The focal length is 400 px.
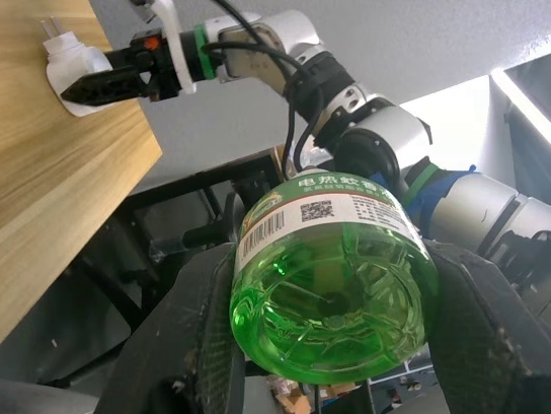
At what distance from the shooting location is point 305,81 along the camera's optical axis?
355 mm

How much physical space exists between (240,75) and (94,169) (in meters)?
0.185

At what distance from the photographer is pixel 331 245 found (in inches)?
2.94

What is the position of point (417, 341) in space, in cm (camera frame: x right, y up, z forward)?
(3.0, -2.8, 8.2)

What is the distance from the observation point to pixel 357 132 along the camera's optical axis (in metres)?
0.325

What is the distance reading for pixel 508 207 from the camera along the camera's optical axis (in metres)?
0.276

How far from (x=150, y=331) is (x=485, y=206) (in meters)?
0.277

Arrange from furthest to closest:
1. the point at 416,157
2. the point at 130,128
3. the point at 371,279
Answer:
the point at 130,128 > the point at 416,157 > the point at 371,279

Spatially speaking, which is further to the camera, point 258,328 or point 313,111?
point 313,111

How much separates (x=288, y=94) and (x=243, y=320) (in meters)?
0.320

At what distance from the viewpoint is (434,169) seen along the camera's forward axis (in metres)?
0.316

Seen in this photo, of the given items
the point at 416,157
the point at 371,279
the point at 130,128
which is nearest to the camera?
the point at 371,279

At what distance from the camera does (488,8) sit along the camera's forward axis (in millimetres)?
834

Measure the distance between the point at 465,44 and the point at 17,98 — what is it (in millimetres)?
877

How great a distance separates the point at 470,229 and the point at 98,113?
16.73 inches

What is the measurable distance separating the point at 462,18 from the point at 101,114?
754 mm

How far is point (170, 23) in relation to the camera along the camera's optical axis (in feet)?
1.264

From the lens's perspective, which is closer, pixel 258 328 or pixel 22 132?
pixel 258 328

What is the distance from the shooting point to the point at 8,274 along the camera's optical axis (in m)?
0.289

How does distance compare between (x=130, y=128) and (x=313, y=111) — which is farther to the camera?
(x=130, y=128)

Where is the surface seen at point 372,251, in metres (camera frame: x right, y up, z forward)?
(0.018, -0.008, 0.075)

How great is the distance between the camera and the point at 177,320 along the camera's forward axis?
66 mm

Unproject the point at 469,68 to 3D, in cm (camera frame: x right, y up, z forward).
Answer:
(46.0, 32.9, 93.7)
